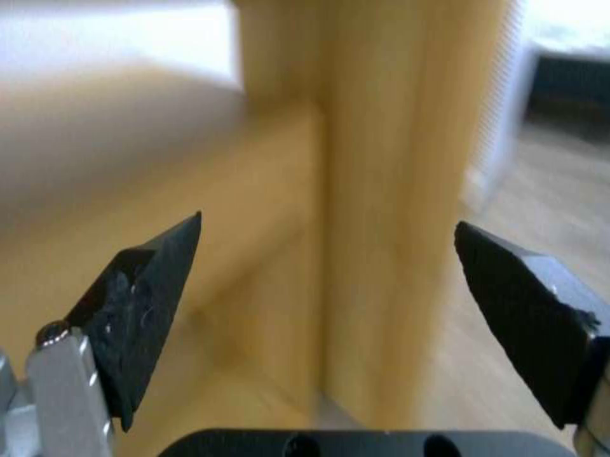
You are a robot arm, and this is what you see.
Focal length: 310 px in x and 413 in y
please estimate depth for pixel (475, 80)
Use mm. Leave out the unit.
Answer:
298
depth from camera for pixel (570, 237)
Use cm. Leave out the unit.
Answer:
103.4
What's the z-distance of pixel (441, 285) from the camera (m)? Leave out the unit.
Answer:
0.395
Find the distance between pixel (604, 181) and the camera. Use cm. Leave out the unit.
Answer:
134.0
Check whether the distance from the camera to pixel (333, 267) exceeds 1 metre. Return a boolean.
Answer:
false
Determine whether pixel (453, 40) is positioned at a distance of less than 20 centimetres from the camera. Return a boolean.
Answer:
false
